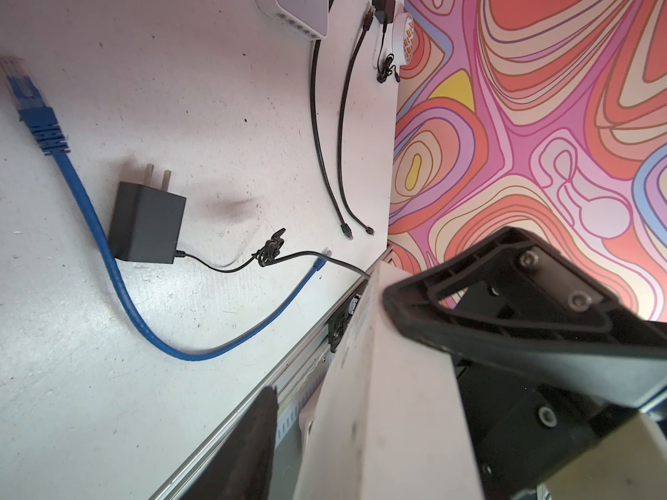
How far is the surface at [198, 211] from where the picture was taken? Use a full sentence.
The distance from the camera to the surface at [198, 211] is 255 mm.
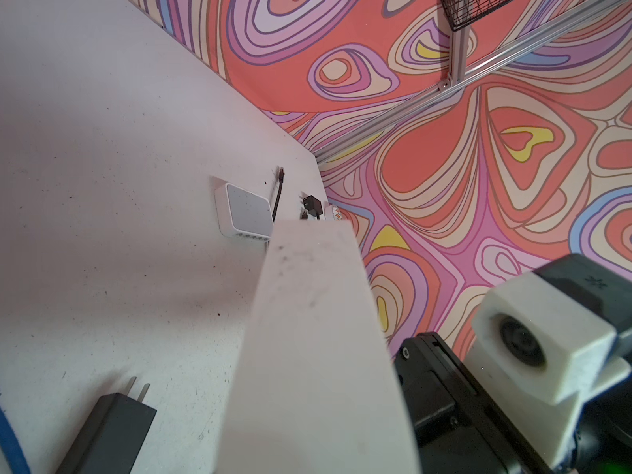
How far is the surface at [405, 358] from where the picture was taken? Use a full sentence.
The distance from the camera to the surface at [405, 358] is 169 mm.
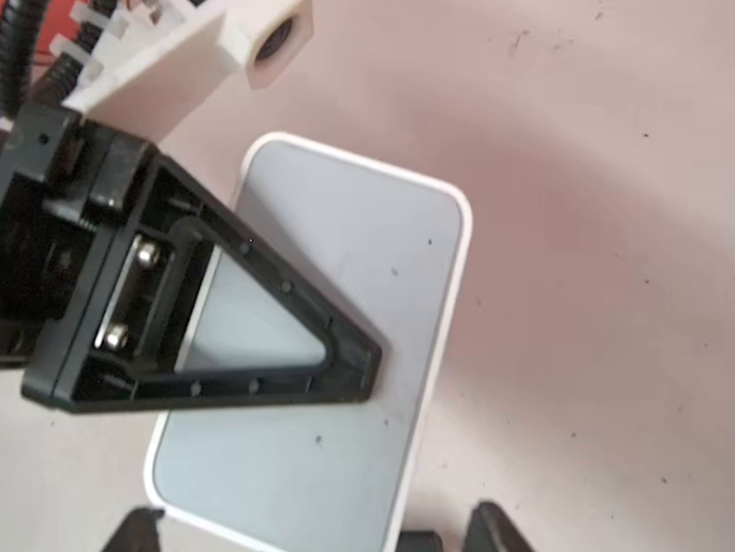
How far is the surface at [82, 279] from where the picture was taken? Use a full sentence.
The distance from the camera to the surface at [82, 279] is 154 mm.
